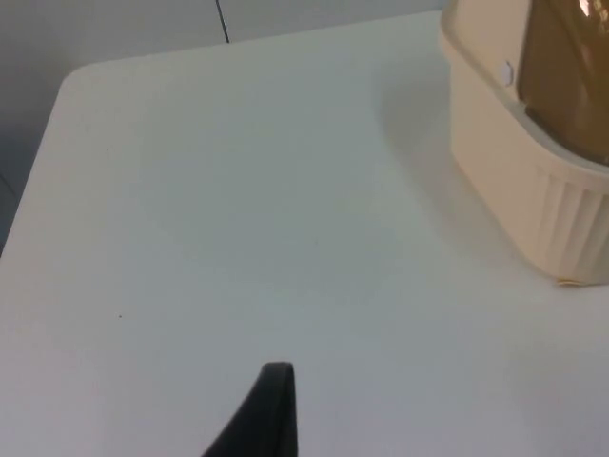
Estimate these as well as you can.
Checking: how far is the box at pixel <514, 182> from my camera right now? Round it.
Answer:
It's 44 cm away.
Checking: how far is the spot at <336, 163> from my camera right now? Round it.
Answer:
It's 57 cm away.
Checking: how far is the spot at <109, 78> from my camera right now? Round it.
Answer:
It's 73 cm away.
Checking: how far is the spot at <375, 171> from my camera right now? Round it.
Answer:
It's 56 cm away.
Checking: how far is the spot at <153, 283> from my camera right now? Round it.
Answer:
It's 50 cm away.
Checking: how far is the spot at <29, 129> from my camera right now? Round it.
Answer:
It's 84 cm away.
